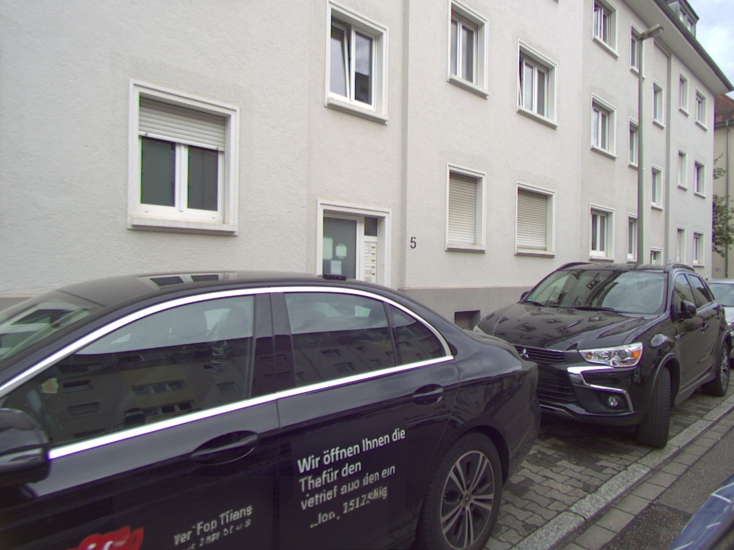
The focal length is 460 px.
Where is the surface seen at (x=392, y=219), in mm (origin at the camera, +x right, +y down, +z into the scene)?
(443, -920, 7881)

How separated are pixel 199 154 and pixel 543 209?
8.64 meters

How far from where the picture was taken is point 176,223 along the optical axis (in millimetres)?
5296

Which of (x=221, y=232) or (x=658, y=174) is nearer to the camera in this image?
(x=221, y=232)

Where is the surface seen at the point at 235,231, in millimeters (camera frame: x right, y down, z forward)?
(-1700, -539, 5849)

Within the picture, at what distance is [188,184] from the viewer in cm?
563

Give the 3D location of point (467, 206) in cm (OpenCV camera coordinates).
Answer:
(206, -136, 934)

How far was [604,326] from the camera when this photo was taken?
13.2 ft

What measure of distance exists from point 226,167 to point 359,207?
2.29 m

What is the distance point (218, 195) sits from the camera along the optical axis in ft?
18.9

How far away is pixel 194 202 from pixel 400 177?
3.69m

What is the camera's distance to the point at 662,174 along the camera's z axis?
17774 mm

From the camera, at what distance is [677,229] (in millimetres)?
18439

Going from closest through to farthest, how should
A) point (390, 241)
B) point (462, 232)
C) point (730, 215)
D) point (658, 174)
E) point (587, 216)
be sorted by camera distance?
point (390, 241), point (462, 232), point (587, 216), point (658, 174), point (730, 215)

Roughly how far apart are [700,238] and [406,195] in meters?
20.0

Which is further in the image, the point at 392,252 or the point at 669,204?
the point at 669,204

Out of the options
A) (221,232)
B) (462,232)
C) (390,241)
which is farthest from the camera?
(462,232)

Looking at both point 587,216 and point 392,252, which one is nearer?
point 392,252

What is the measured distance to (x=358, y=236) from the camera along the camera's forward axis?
7.62 m

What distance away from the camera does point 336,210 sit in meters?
7.23

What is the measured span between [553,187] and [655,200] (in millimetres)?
9058

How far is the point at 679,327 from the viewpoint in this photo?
14.1 ft

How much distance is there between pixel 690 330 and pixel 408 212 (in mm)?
4521
